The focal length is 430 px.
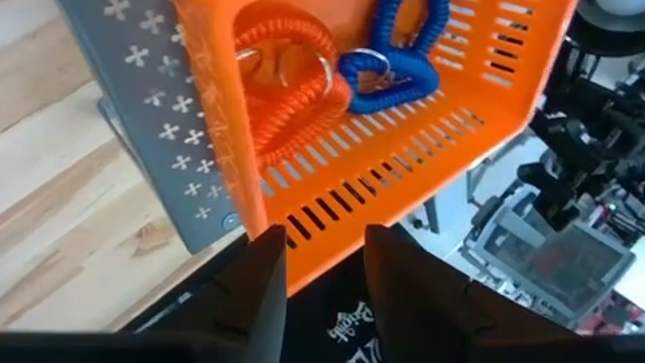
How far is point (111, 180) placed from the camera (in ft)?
1.01

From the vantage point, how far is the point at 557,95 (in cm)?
77.7

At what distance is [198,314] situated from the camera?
62 millimetres

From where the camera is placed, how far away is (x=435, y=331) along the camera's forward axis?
0.236 ft

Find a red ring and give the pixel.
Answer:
(287, 94)

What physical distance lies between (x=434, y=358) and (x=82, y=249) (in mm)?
329

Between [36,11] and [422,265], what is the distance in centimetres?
24.0

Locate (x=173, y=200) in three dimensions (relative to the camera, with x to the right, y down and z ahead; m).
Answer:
(-0.062, 0.008, 0.177)

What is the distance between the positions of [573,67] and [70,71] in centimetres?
76.6

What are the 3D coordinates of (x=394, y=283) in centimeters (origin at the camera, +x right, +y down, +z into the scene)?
(1.4, 2.0, 8.8)

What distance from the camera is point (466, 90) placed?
0.27 metres

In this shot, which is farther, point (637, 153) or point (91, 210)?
point (637, 153)

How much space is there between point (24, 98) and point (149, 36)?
157 mm

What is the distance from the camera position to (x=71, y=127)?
0.869ft

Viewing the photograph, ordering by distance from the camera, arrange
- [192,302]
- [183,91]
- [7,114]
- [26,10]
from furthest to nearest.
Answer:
[7,114], [26,10], [183,91], [192,302]

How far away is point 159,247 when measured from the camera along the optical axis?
384 mm

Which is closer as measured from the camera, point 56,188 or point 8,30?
point 8,30

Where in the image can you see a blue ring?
(402, 34)

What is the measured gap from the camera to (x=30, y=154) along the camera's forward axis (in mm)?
257
